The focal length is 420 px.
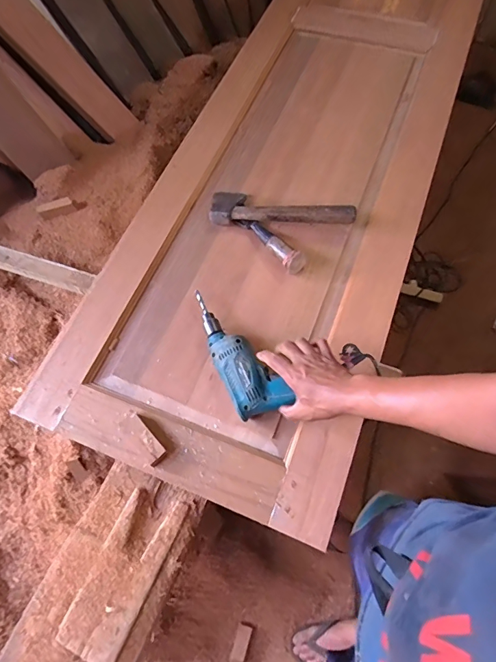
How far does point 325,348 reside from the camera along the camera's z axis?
67.0 cm

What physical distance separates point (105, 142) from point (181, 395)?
0.828 metres

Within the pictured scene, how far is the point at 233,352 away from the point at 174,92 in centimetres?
92.8

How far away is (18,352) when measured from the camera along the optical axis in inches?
40.08

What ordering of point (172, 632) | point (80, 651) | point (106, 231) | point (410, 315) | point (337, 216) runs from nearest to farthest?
point (80, 651) → point (337, 216) → point (106, 231) → point (172, 632) → point (410, 315)

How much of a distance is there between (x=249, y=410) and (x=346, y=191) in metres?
0.555

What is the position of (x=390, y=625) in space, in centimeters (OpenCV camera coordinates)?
(14.4, 29.7, 41.9)

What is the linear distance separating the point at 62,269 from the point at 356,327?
652 millimetres

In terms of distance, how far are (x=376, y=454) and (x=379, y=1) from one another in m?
1.488

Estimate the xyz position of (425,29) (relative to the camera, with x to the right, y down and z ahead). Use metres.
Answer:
(0.493, -0.836, 1.152)

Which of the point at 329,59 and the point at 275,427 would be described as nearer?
the point at 275,427

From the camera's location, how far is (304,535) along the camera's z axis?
0.650 metres

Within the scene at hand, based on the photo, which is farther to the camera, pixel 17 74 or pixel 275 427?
pixel 17 74

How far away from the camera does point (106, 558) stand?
2.302 ft

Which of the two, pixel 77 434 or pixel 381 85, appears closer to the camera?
pixel 77 434

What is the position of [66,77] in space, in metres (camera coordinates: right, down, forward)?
(-0.472, -0.657, 1.079)

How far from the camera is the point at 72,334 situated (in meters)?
0.822

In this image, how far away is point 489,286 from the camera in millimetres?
1748

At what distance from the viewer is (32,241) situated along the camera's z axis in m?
1.077

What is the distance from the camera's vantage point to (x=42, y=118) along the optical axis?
1097 mm

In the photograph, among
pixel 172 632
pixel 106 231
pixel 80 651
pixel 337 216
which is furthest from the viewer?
pixel 172 632

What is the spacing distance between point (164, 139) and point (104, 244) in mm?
381

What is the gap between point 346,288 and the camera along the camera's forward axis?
2.695ft
